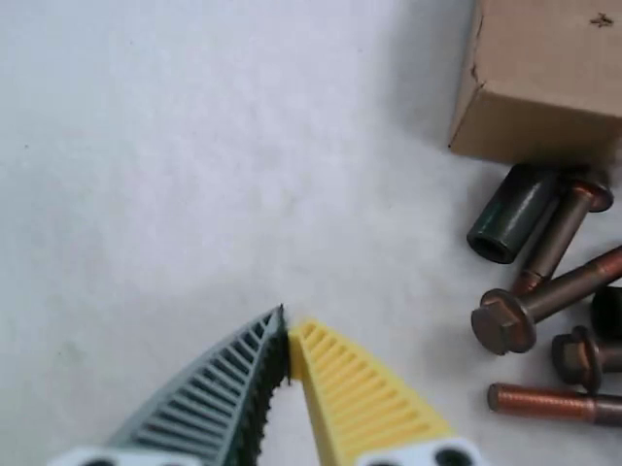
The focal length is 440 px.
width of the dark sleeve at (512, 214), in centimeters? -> 1.8 cm
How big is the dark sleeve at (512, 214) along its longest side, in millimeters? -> 41 mm
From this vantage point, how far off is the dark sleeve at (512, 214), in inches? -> 6.3 in
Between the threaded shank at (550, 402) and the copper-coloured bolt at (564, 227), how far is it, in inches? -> 2.4 in
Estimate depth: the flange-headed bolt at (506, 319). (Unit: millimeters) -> 139 mm
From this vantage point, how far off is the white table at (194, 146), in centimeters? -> 19.0 cm
